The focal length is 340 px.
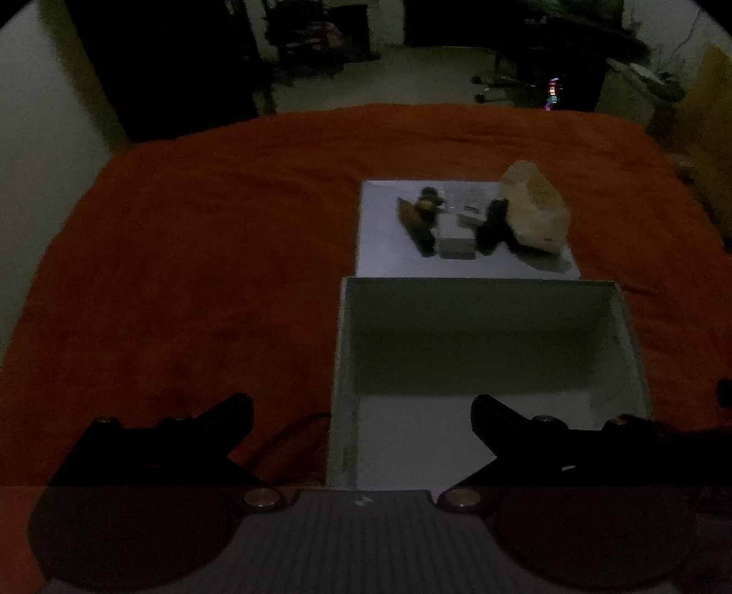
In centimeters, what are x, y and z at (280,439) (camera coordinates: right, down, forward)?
(-9.1, 18.1, 43.5)

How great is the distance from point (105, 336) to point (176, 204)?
0.36m

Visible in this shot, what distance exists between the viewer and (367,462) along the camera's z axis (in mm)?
385

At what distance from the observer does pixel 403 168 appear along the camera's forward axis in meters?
0.70

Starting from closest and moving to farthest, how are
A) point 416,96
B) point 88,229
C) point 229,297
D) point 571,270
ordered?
point 571,270 < point 229,297 < point 88,229 < point 416,96

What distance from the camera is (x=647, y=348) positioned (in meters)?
0.41

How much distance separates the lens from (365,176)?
697mm

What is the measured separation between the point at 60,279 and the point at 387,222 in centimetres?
82.0

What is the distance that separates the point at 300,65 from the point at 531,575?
2.75 metres

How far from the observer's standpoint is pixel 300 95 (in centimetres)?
199.9

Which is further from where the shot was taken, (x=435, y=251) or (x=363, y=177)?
(x=363, y=177)

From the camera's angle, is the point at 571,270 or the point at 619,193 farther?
the point at 619,193

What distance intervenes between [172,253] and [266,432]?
1.410 ft

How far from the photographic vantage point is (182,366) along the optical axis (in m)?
0.52

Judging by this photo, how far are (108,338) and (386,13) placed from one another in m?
2.80

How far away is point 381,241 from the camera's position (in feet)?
1.87

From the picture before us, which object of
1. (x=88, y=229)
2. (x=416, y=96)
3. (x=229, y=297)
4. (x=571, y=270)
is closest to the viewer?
(x=571, y=270)

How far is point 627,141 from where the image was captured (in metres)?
0.68

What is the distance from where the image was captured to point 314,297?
0.55 m

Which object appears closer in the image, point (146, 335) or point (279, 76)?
point (146, 335)

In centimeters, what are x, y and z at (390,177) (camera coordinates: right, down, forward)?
(8.7, -25.9, 68.5)

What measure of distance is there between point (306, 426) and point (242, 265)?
31.7 cm

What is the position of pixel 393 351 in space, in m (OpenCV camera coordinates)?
(0.060, 0.064, 0.460)
